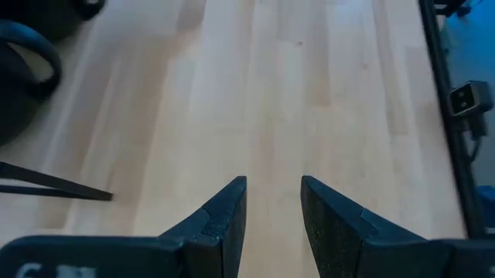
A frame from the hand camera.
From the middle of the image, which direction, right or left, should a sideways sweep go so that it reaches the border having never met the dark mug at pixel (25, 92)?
Right
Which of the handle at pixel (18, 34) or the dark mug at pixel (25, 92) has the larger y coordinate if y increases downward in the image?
The dark mug
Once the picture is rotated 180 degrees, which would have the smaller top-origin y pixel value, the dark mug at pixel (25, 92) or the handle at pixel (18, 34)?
The dark mug
